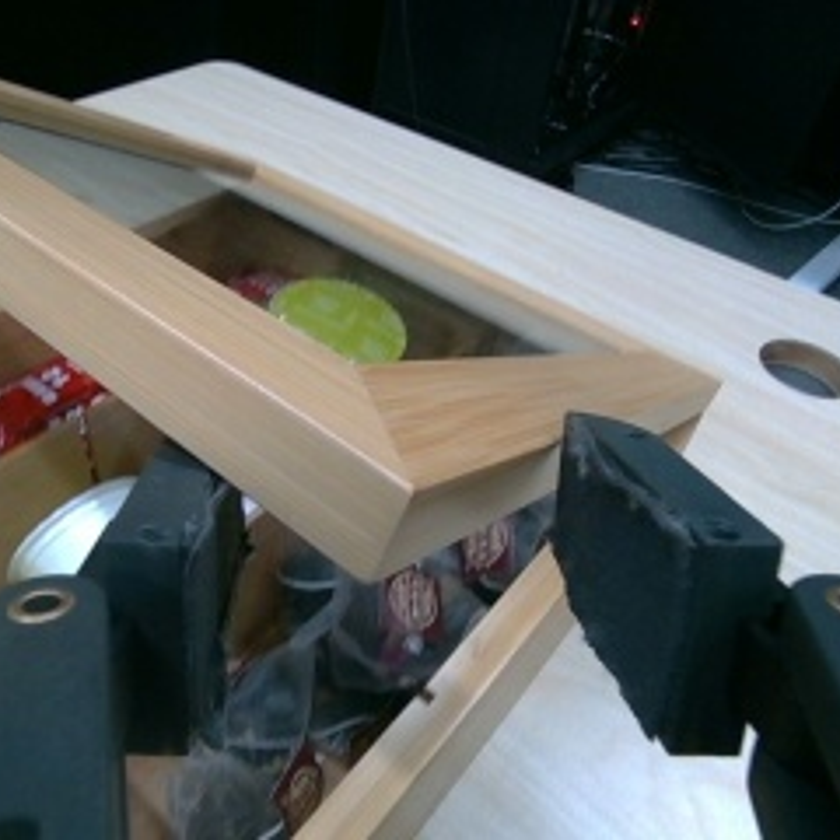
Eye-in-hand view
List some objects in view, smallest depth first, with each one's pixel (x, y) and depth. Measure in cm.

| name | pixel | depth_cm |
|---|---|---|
| clear plastic snack packet | [264, 775] | 19.2 |
| clear plastic snack packet | [390, 635] | 20.0 |
| clear plastic snack packet | [491, 558] | 22.0 |
| white round can | [64, 540] | 23.2 |
| green round container | [351, 320] | 28.9 |

